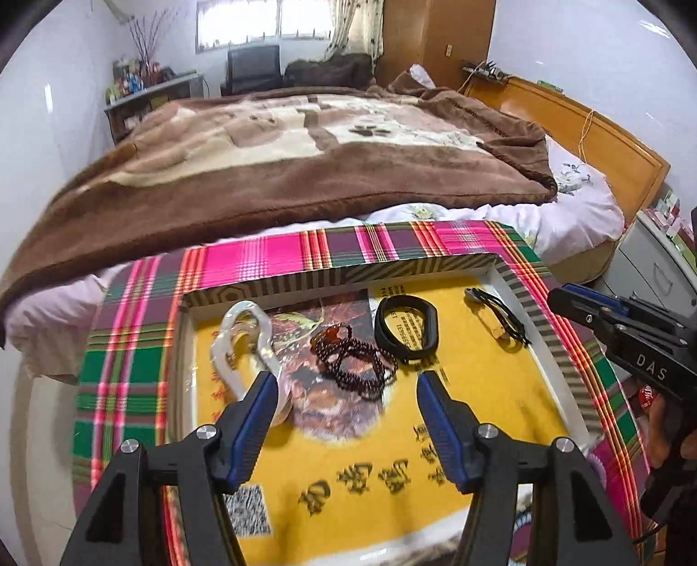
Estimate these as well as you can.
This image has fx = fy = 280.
the brown blanket located at x=284, y=180 distance from lens	51 cm.
the small pendant located at x=503, y=317 distance from lens	24 cm.
camera range to pixel x=512, y=173	73 cm.
pixel x=168, y=105 distance from lens	104 cm.
camera range to pixel x=366, y=306	26 cm.
